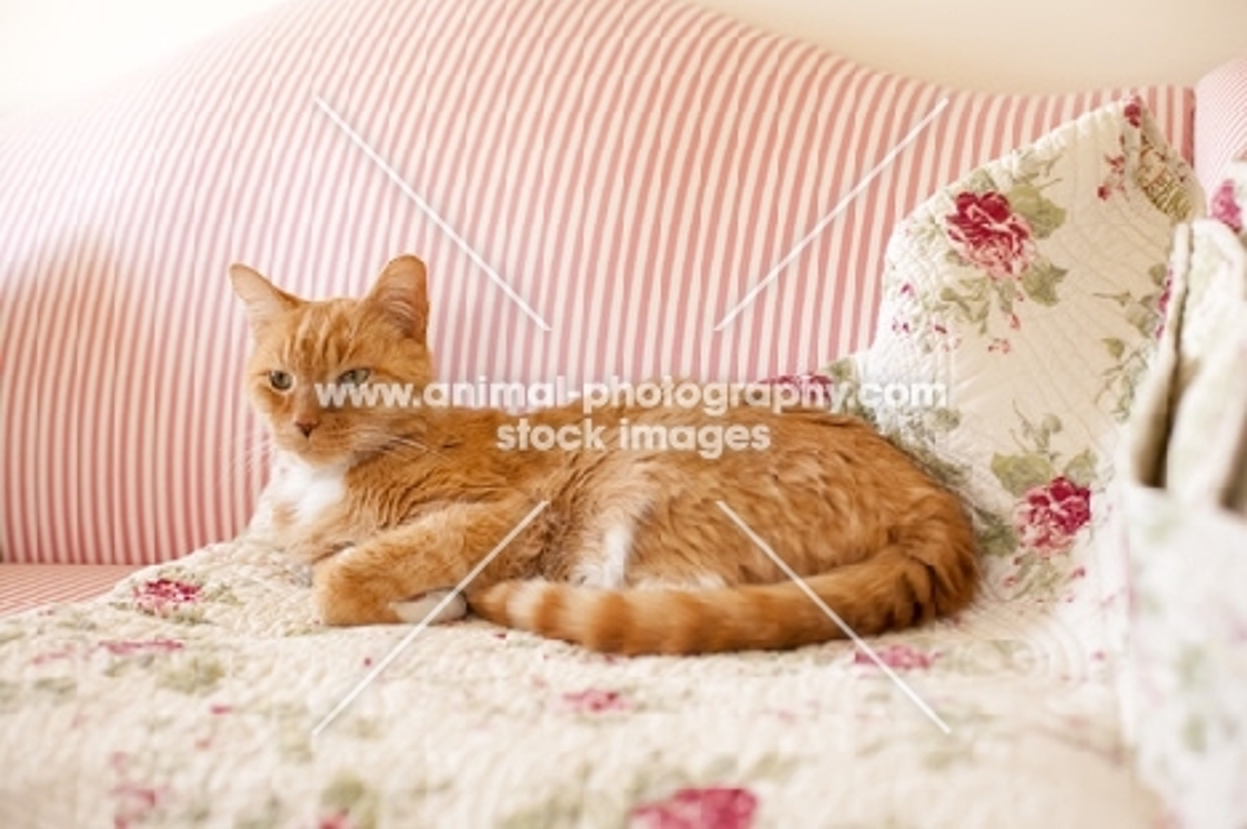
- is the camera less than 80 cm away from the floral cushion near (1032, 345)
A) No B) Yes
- A) No
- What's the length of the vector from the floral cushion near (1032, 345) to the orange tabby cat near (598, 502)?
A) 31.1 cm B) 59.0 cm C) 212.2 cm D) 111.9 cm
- A) 31.1 cm
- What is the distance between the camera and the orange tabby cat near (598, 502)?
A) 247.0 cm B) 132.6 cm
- B) 132.6 cm
